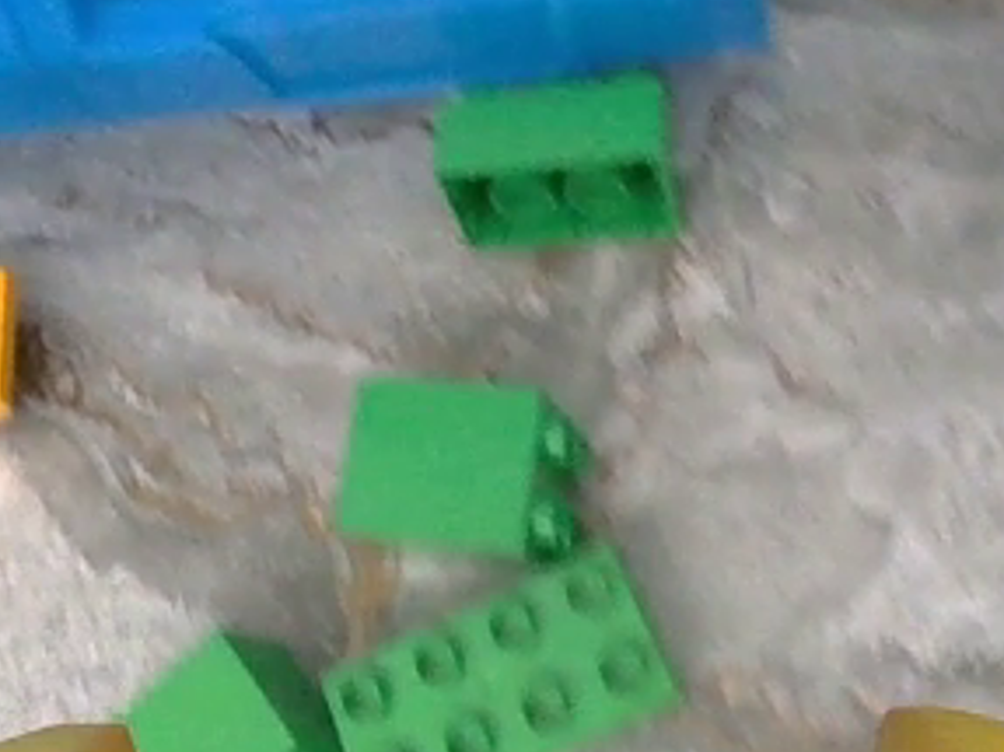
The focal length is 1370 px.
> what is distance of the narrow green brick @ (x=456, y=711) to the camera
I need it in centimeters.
25.9 centimeters
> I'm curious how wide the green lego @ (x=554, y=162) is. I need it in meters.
0.050 meters
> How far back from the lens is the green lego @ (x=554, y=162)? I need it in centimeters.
27.6 centimeters
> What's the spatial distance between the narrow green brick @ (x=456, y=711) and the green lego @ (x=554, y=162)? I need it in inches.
4.3 inches
